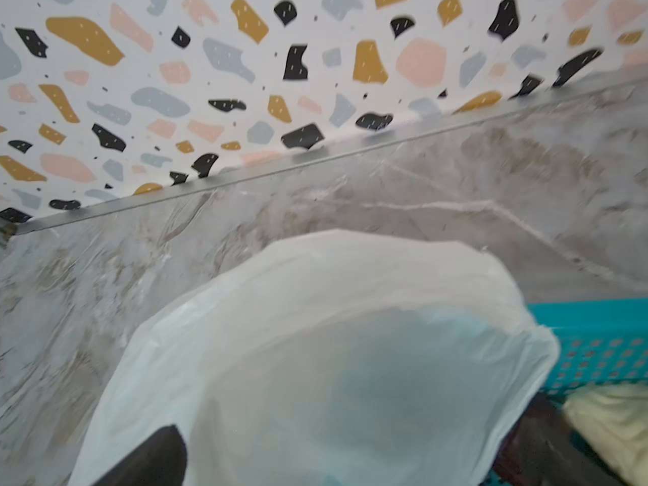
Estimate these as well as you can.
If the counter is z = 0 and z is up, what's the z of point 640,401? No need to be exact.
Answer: 6 cm
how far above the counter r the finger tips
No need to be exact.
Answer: 21 cm
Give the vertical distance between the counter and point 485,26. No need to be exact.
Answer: 8 cm
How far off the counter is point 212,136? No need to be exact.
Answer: 4 cm
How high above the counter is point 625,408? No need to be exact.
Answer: 6 cm
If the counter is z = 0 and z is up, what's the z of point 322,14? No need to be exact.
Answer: 13 cm
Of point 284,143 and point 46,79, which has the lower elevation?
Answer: Point 284,143
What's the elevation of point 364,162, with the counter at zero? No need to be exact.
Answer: 0 cm
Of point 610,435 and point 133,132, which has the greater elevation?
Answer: Point 133,132
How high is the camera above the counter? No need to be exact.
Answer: 32 cm
